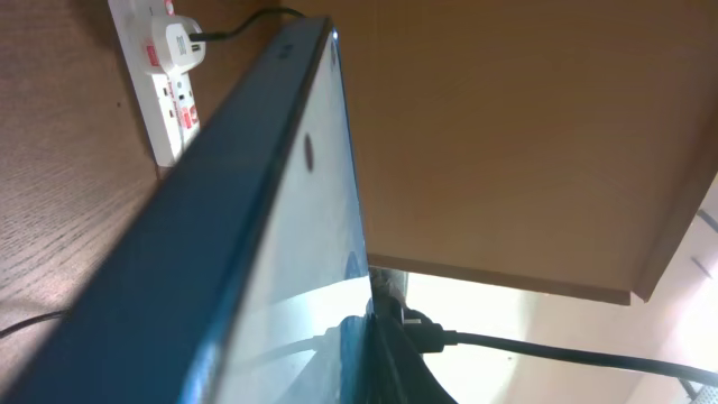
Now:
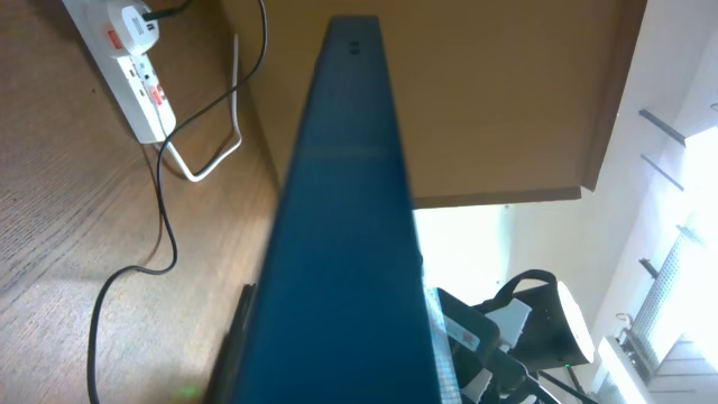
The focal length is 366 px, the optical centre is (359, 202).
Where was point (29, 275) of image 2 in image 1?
out of view
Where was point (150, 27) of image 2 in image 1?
[195, 48]
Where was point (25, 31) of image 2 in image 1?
[56, 34]
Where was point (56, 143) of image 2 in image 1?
[57, 156]
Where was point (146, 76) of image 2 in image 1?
[180, 97]
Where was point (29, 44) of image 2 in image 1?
[58, 47]
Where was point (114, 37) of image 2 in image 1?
[152, 53]
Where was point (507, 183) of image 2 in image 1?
[547, 270]
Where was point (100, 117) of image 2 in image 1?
[118, 133]
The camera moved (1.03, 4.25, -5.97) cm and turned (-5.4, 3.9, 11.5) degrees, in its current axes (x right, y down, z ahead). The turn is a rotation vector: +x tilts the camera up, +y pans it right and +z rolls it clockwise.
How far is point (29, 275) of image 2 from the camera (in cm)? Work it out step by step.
Match in image 1: out of view, so can't triangulate
Depth by eye ≈ 29.2 cm
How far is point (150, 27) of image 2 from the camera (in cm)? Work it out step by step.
Match in image 1: (195, 48)
Lens distortion: small
Without the rotation = (195, 48) rotated by (5.4, -3.9, -11.5) degrees = (123, 41)
Parallax in x = 123 - 150 = -27 px
Pixels from centre = 123 - 359 = -236 px
Depth = (focal length * move right - pixels from centre * move ahead) / parallax = (366 * 1.03 - (-236) * (-5.97)) / (-27) = (376.98 - 1408.92) / (-27) = -1031.94 / (-27) = 38.2 cm
